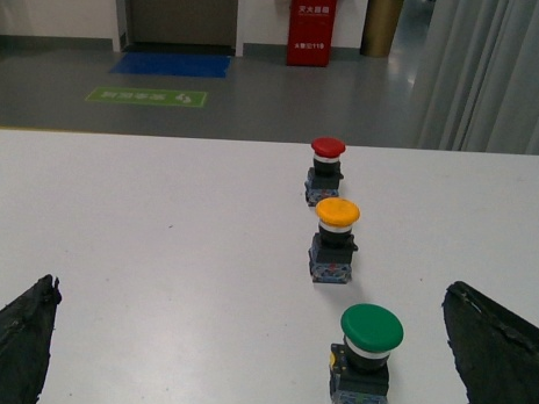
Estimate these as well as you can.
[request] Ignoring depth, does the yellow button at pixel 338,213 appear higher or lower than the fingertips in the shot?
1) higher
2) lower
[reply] 1
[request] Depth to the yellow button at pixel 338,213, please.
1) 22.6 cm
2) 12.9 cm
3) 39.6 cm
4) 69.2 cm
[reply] 3
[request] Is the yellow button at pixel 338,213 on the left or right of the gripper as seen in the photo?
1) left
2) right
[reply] 2
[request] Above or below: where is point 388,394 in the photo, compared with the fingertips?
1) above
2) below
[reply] 2
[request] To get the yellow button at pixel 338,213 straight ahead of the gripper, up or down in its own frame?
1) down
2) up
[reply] 1
